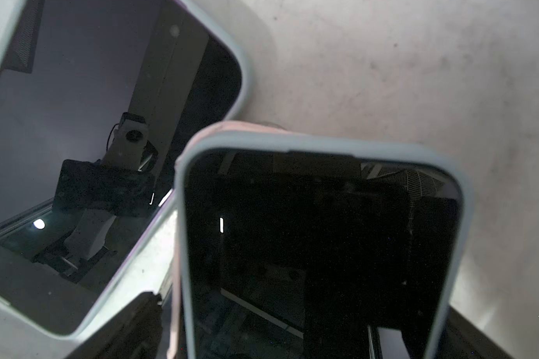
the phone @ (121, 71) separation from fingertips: 9.6cm
